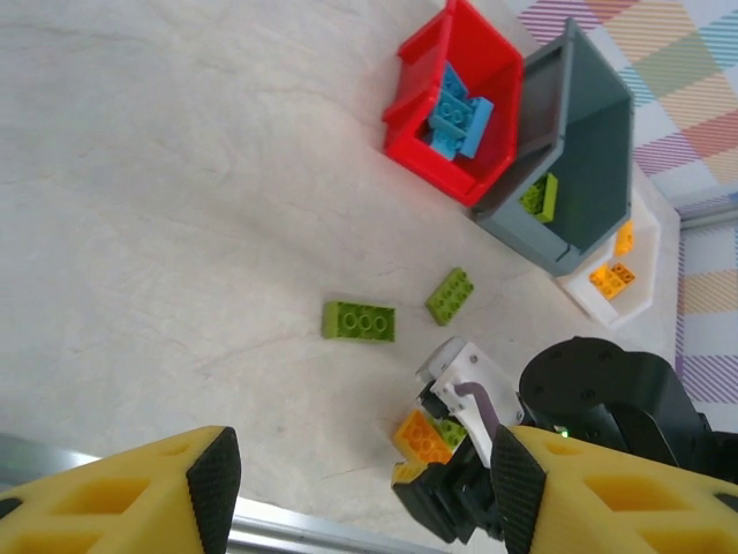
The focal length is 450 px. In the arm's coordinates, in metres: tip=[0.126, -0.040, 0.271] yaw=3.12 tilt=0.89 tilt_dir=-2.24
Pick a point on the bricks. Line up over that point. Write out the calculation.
Bricks: pixel (359, 321)
Going straight down, the gripper lands at: (126, 401)
Gap right in the picture ≈ 0.171 m
Gap up in the picture ≈ 0.062 m
Picture right, in the arm's axes = (cos(yaw), sin(yaw)) = (cos(3.12), sin(3.12)) = (-1.000, 0.022)
Picture up, in the arm's axes = (-sin(yaw), cos(yaw)) = (-0.022, -1.000)
Move = gap right * picture right + gap up * picture up = 0.171 * (-1.000, 0.022) + 0.062 * (-0.022, -1.000) = (-0.172, -0.058) m
Goal = tip + move = (0.126, -0.040) + (-0.172, -0.058) = (-0.046, -0.098) m
Distance to move = sqrt((-0.172)^2 + (-0.058)^2) = 0.182 m
Lined up before moving (within 0.02 m)? 0.182 >= 0.02, so no
